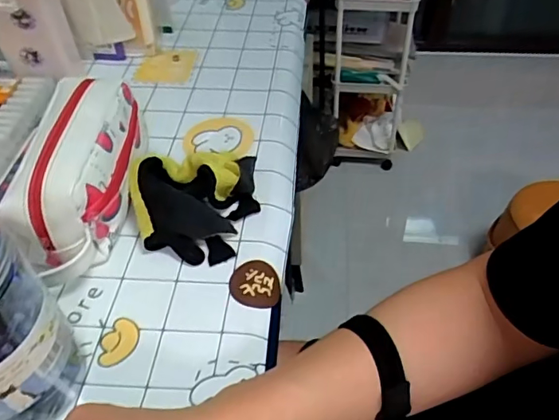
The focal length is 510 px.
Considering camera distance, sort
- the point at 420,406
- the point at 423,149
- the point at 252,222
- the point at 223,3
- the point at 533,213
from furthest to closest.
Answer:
the point at 423,149
the point at 533,213
the point at 223,3
the point at 252,222
the point at 420,406

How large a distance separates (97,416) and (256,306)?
0.169m

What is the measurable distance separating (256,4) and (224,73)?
0.681 ft

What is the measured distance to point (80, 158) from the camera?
0.442 metres

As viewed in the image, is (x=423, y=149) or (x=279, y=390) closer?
(x=279, y=390)

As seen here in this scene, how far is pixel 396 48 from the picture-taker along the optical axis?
4.888 feet

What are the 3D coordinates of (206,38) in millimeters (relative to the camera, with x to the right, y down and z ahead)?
(-105, -248, 750)

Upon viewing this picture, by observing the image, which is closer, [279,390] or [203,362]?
[279,390]

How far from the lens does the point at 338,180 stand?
1.695 metres

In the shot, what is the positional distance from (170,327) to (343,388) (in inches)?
6.20

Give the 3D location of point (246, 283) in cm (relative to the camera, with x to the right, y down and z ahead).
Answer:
(-2.9, 6.5, 45.4)

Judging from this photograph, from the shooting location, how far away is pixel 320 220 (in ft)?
5.666

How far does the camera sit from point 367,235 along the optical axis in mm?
1789

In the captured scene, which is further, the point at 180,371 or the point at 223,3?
the point at 223,3

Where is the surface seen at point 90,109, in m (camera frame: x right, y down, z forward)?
(-0.175, -0.093, 0.486)

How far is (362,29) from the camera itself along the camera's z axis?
61.64 inches

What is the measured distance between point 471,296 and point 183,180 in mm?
298

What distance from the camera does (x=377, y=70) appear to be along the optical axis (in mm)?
1511

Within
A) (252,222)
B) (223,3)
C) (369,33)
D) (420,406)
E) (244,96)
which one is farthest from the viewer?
(369,33)

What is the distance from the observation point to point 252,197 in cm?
51.9

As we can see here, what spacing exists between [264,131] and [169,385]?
1.028ft

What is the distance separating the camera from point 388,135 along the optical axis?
1.658 metres

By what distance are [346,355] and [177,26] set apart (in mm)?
595
